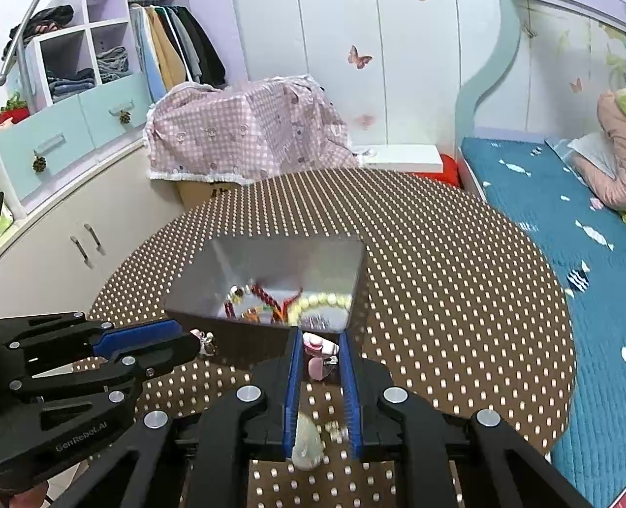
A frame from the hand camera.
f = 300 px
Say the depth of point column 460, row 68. 116.9 centimetres
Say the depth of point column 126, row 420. 8.6 centimetres
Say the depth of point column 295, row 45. 130.3 centimetres
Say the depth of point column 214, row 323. 19.1 centimetres
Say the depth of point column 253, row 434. 6.2 centimetres
